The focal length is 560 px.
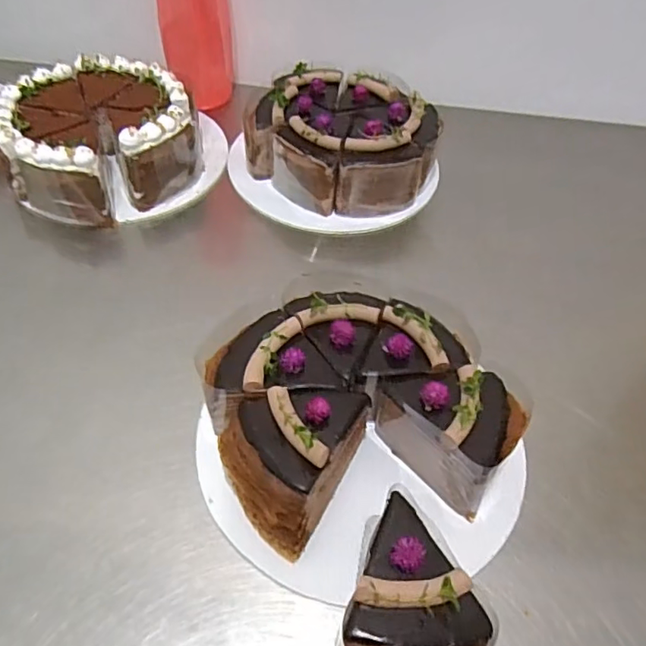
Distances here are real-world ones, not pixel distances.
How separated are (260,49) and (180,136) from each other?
0.256 meters

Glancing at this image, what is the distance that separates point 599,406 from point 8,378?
423 mm

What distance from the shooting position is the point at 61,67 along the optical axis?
0.550 meters

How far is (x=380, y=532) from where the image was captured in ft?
0.936

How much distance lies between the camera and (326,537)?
335mm

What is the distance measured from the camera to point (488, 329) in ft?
1.471

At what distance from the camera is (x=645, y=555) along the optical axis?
342 mm

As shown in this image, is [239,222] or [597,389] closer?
[597,389]

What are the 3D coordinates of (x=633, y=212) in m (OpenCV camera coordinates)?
(0.303, -0.107, 0.549)

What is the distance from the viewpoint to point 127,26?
759 millimetres

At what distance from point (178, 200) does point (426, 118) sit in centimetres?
24.8

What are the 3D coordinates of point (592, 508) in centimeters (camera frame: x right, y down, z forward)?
(17.1, 11.8, 35.7)

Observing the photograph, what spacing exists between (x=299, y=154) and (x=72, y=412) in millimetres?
283

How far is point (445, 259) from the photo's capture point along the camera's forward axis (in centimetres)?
49.7

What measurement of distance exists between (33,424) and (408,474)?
25.3 cm

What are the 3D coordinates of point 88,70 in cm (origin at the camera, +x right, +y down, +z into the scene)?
(-23.4, -25.2, 55.9)

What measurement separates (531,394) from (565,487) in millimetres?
70

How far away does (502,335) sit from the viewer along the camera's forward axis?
17.62 inches

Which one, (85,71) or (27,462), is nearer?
(27,462)

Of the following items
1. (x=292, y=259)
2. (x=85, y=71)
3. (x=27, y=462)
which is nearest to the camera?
(x=27, y=462)

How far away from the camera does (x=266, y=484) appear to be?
0.307 metres

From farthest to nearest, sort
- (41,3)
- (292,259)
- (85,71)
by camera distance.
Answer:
(41,3) → (85,71) → (292,259)

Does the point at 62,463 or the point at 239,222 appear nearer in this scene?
the point at 62,463
